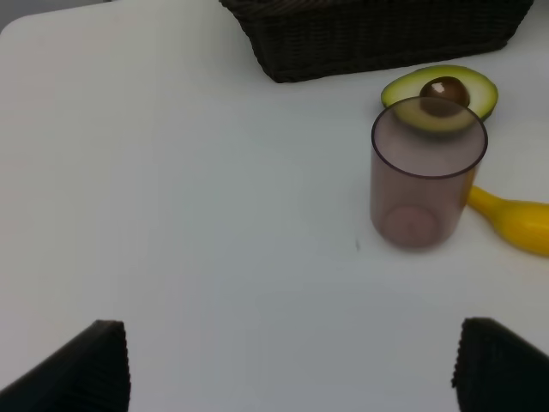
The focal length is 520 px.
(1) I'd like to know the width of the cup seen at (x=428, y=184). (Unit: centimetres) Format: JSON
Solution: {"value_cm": 6.5}
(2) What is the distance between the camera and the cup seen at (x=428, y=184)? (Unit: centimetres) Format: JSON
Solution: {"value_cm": 30.2}
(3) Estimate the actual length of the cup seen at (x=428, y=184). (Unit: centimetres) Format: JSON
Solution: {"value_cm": 10.4}
